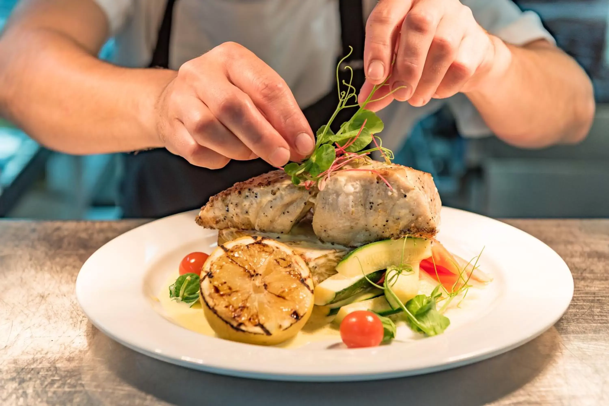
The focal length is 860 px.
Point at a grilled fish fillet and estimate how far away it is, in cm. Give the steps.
Pixel: (334, 205)
Endpoints: (202, 209), (440, 203)
Size in pixels = √((440 - 202)² + (209 - 203)²) = 238 px
True size ≈ 14.5 cm
Depth = focal length × true size / size in pixels = 860 × 14.5 / 238 = 52.4 cm
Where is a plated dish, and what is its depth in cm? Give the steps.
Pixel: (324, 273)
Endpoints: (80, 280), (566, 266)
Size in pixels = √((566 - 80)² + (280 - 266)²) = 486 px
True size ≈ 28.5 cm
Depth = focal length × true size / size in pixels = 860 × 28.5 / 486 = 50.4 cm
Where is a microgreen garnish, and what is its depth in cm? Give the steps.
Pixel: (344, 139)
Endpoints: (309, 188), (388, 77)
Size in pixels = √((388 - 309)² + (188 - 77)²) = 136 px
True size ≈ 8.4 cm
Depth = focal length × true size / size in pixels = 860 × 8.4 / 136 = 53.1 cm
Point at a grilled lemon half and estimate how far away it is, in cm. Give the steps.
Pixel: (256, 291)
Endpoints: (201, 270), (310, 312)
Size in pixels = √((310 - 201)² + (312 - 270)²) = 117 px
True size ≈ 6.2 cm
Depth = focal length × true size / size in pixels = 860 × 6.2 / 117 = 45.6 cm
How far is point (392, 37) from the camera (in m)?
0.516
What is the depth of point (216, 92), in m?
0.487
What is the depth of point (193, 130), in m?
0.493
